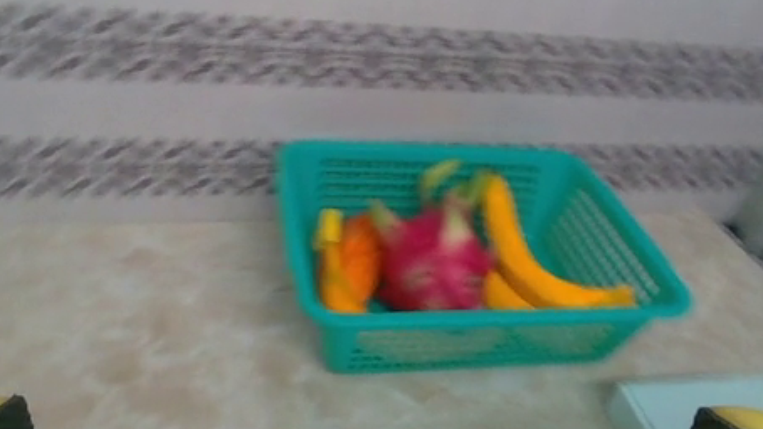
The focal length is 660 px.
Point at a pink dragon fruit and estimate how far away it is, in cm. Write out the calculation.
Position in the image: (436, 263)
Opposite edges: (382, 241), (475, 234)
Size in pixels = sqrt((475 - 382)^2 + (241 - 234)^2) = 93 px
Actual size ≈ 8.6 cm
Depth = focal length * actual size / size in pixels = 660 * 8.6 / 93 = 61.0 cm
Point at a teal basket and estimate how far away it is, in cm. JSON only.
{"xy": [580, 231], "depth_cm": 71.9}
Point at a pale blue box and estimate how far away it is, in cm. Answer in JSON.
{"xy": [652, 411], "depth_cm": 54.8}
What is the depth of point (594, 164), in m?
0.814
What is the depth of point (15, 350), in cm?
55.5
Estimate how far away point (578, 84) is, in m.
0.740
